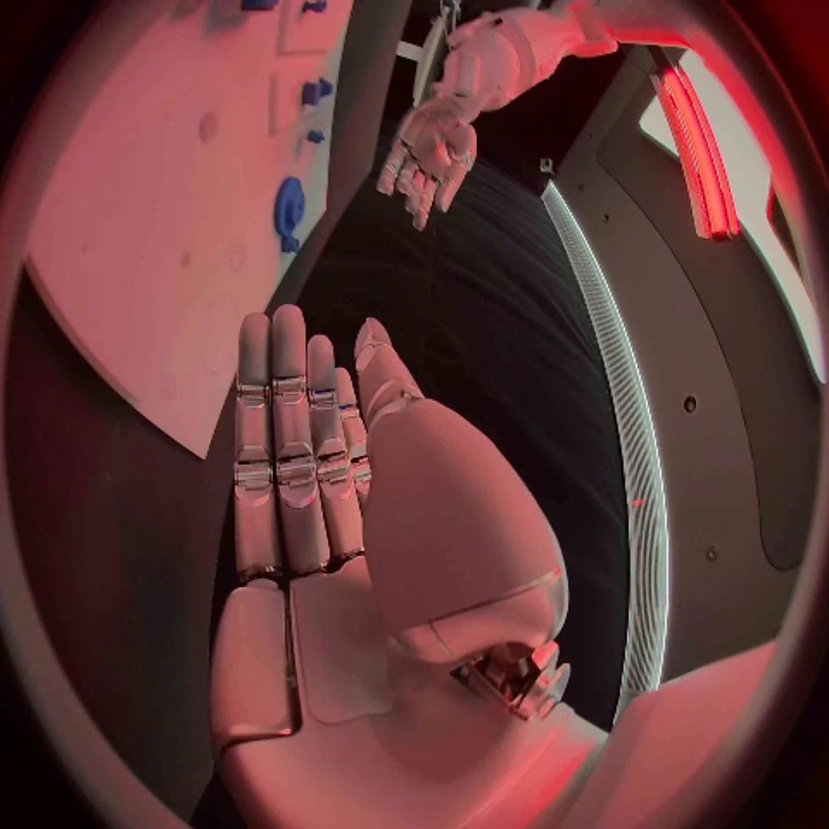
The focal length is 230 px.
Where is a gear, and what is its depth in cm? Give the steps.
Location: (289, 213)
Endpoints: (282, 251), (293, 177)
Size in pixels = √((293 − 282)² + (251 − 177)²) = 75 px
Actual size ≈ 7.9 cm
Depth = focal length × actual size / size in pixels = 230 × 7.9 / 75 = 24.2 cm
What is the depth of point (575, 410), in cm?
96.3
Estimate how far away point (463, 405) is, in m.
0.750
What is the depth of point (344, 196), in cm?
43.2
